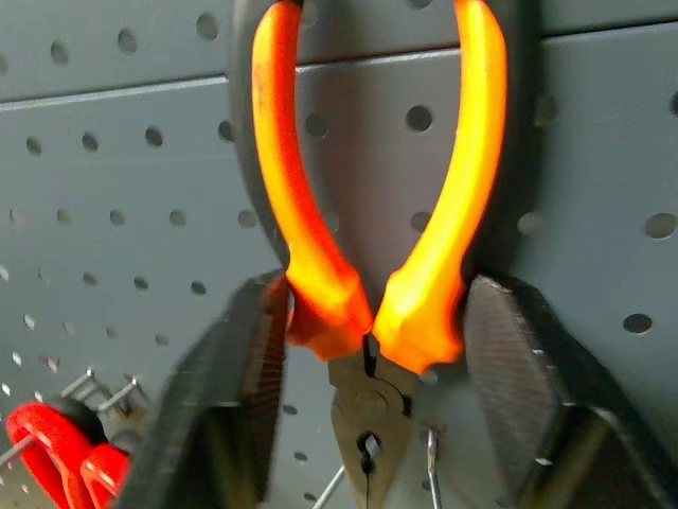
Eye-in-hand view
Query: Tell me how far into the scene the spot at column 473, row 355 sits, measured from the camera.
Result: 8.7cm
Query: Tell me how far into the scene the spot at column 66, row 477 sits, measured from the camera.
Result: 15.2cm
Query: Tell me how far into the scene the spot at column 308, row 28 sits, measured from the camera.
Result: 8.5cm
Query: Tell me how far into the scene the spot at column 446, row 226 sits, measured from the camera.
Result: 8.0cm
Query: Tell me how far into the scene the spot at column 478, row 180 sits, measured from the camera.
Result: 7.7cm
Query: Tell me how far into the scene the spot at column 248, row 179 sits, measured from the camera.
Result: 8.7cm
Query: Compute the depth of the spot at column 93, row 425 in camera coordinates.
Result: 16.0cm
